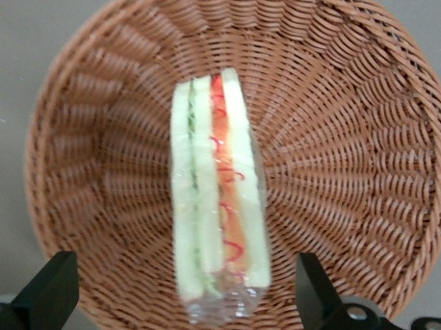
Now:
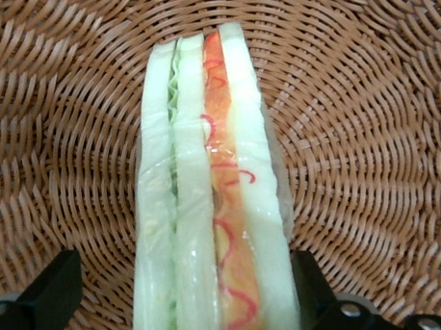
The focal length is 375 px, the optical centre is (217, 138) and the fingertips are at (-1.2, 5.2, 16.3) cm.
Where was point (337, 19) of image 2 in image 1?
[306, 59]
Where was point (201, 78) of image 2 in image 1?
[210, 110]
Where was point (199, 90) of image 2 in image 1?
[208, 119]
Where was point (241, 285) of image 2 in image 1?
[234, 238]
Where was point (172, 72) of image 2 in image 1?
[190, 105]
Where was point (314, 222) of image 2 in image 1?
[293, 204]
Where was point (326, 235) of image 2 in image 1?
[302, 213]
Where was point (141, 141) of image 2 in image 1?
[172, 154]
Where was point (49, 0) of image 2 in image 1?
[106, 58]
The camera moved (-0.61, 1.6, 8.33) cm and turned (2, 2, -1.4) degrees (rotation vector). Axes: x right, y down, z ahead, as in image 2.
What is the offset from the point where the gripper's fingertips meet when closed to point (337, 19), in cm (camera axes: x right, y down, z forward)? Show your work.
Same point in image 1: (306, 59)
Lens distortion: small
With the camera's turn undone = (306, 59) rotated by (-2, -2, 1.4) degrees = (293, 75)
Parallax in y = 75 - 19 = 56 px
Pixels from centre = 75 - 138 = -63 px
Depth = (focal length · move down - pixels from centre · move ahead) / parallax = (375 · 1.6 - (-63) · 8.33) / 56 = (600 - (-524.79)) / 56 = 1124.79 / 56 = 20.1 cm
Right of the camera = (x - centre x) · depth / focal length = (337 - 217) · 20.1 / 375 = 6.4 cm
Down from the camera = (y - centre y) · depth / focal length = (19 - 138) · 20.1 / 375 = -6.4 cm
From the fingertips = (right, down, depth) - fingertips = (6.4, -6.4, 20.1) - (-1.2, 5.2, 16.3) = (7.6, -11.6, 3.8) cm
Would the fingertips close on that exact spot? no
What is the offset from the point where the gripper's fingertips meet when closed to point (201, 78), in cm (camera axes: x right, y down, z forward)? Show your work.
Same point in image 1: (210, 110)
Lens distortion: small
With the camera's turn undone = (210, 110) rotated by (-2, -2, 1.4) degrees = (197, 123)
Parallax in y = 123 - 78 = 45 px
Pixels from centre = 123 - 138 = -15 px
Depth = (focal length · move down - pixels from centre · move ahead) / parallax = (375 · 1.6 - (-15) · 8.33) / 45 = (600 - (-124.95)) / 45 = 724.95 / 45 = 16.1 cm
Right of the camera = (x - centre x) · depth / focal length = (201 - 217) · 16.1 / 375 = -0.7 cm
Down from the camera = (y - centre y) · depth / focal length = (78 - 138) · 16.1 / 375 = -2.6 cm
From the fingertips = (right, down, depth) - fingertips = (-0.7, -2.6, 16.1) - (-1.2, 5.2, 16.3) = (0.5, -7.8, -0.2) cm
Would the fingertips close on that exact spot? no
